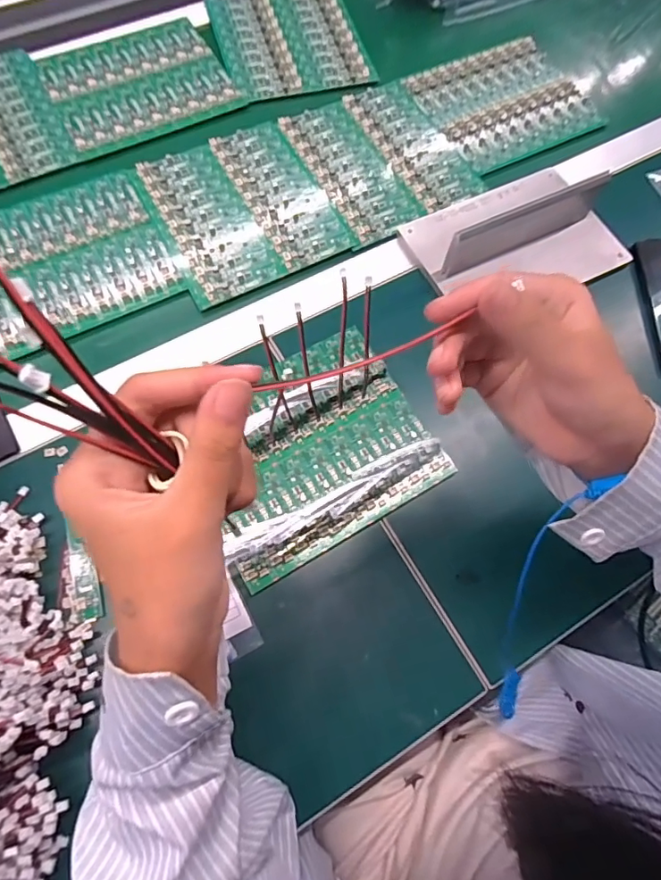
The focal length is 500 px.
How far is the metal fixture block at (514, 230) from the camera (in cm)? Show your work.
Edges: (398, 233), (610, 178)
Physical size ≈ 21.6 cm
Apparent size = sqrt((610 - 398)^2 + (233 - 178)^2) = 219 px
Distance = focal length * physical size / apparent size = 500 * 21.6 / 219 = 49.3 cm
